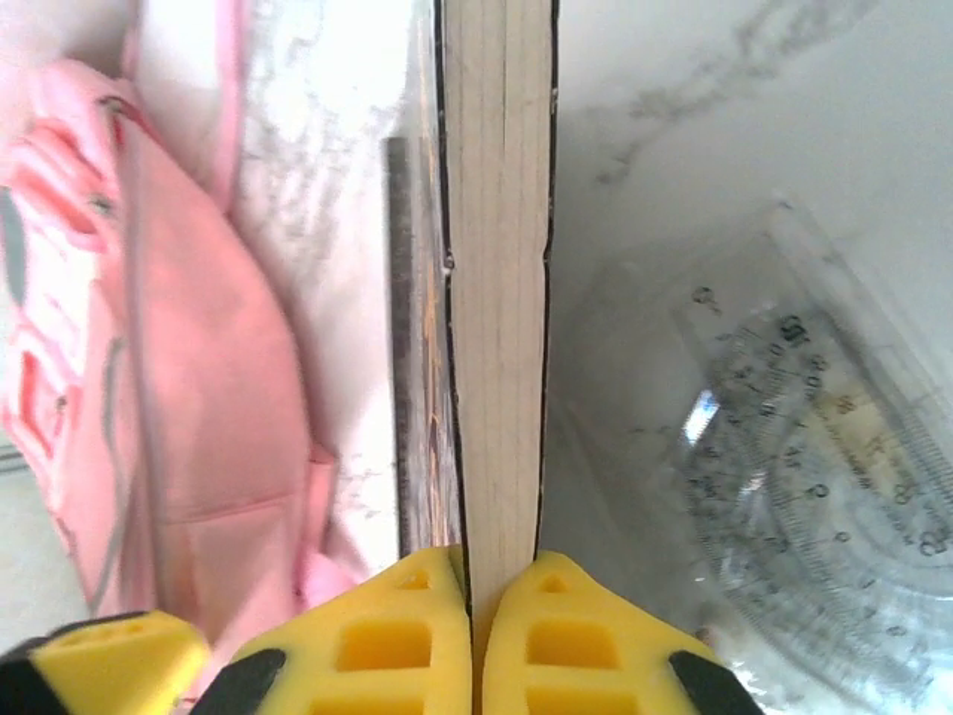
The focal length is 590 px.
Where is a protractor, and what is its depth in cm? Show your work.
Location: (819, 475)
Edge pixels: (818, 312), (818, 678)
Size in the image = 678 - 312 = 366 px
Real size ≈ 8.5 cm
Distance = focal length * real size / size in the image = 590 * 8.5 / 366 = 13.7 cm
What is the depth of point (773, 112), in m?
0.13
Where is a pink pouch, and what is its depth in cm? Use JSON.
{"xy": [157, 417], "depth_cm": 24.7}
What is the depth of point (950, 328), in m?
0.11
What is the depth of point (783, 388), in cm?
13.4
